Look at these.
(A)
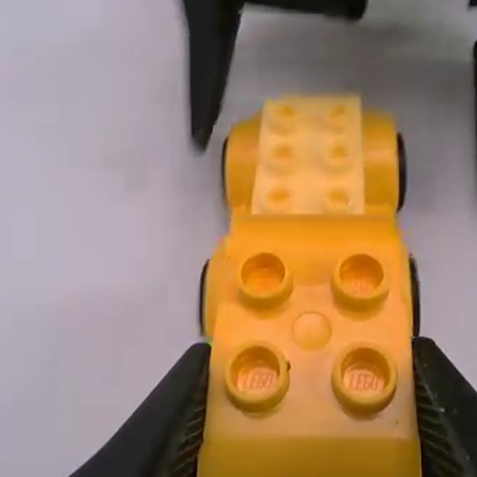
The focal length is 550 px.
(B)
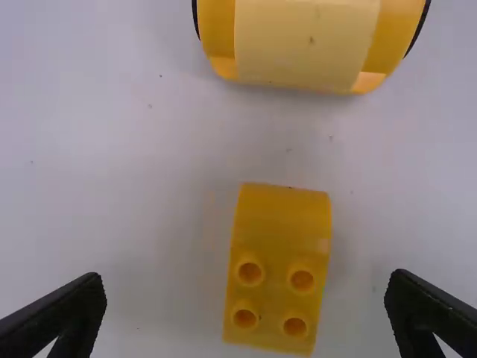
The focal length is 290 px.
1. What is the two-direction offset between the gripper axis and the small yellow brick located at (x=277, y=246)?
0.010 m right; 0.015 m up.
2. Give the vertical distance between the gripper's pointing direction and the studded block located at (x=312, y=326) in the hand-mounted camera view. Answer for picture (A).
0.012 m up.
